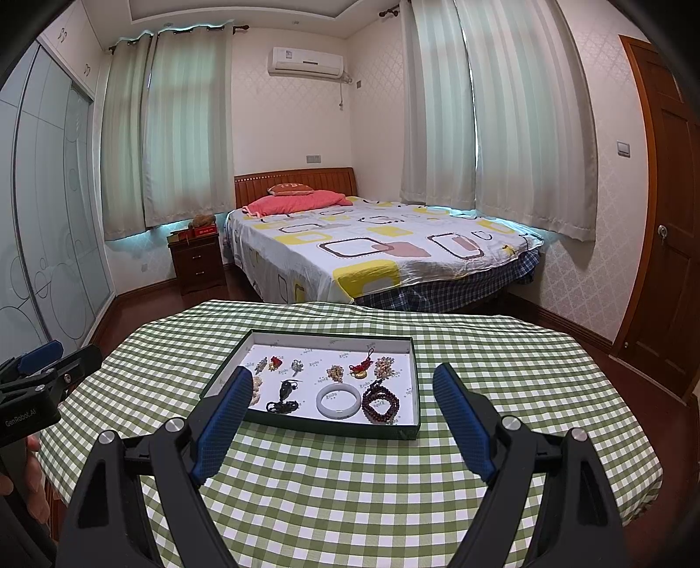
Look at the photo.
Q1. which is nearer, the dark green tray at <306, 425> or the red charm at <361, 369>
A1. the dark green tray

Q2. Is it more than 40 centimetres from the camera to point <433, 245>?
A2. yes

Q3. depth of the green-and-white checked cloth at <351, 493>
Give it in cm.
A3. 25.7 centimetres

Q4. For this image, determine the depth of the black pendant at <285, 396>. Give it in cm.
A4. 40.9 centimetres

